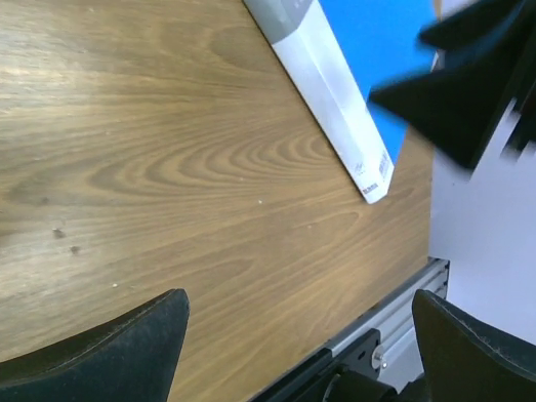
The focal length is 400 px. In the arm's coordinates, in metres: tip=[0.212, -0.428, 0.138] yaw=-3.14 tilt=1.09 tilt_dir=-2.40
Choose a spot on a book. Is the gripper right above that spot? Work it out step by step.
Book: pixel (339, 48)
Spot straight below the gripper: (124, 256)
Gap right in the picture ≈ 0.174 m
Gap up in the picture ≈ 0.134 m
Picture right, in the arm's axes = (cos(yaw), sin(yaw)) = (cos(-3.14), sin(-3.14)) = (-1.000, -0.002)
Picture up, in the arm's axes = (-sin(yaw), cos(yaw)) = (0.002, -1.000)
Move = gap right * picture right + gap up * picture up = 0.174 * (-1.000, -0.002) + 0.134 * (0.002, -1.000) = (-0.174, -0.134) m
Goal = tip + move = (0.212, -0.428) + (-0.174, -0.134) = (0.038, -0.562) m
Length of the move = sqrt((-0.174)^2 + (-0.134)^2) = 0.220 m
Lined up (within 0.02 m)? 0.220 >= 0.02, so no
